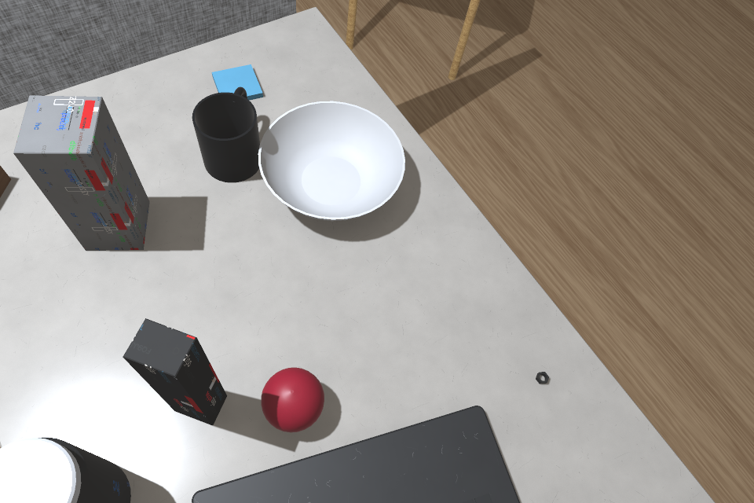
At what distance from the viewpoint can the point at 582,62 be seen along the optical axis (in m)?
2.081

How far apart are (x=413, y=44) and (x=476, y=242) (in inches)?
58.19

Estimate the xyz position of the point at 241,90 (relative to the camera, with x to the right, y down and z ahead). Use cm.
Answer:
(-17.7, -21.0, 72.9)

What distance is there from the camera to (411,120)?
1.856m

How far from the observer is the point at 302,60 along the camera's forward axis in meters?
0.869

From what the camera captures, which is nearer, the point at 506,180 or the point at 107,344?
the point at 107,344

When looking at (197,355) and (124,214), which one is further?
(124,214)

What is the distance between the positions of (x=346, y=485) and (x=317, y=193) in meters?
0.367

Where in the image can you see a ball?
(292, 399)

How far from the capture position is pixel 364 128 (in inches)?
30.47

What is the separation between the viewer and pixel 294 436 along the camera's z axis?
607 mm

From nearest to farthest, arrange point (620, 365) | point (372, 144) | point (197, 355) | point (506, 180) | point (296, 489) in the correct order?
point (197, 355), point (296, 489), point (372, 144), point (620, 365), point (506, 180)

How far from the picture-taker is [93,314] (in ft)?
2.116

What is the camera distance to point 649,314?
5.285ft

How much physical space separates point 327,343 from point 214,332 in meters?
0.131

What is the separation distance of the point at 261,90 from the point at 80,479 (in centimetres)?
57.5

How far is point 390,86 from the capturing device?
1.919m

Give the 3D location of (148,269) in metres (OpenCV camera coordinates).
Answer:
(-0.278, 0.022, 0.679)

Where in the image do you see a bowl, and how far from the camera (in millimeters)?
[331, 160], 780 millimeters
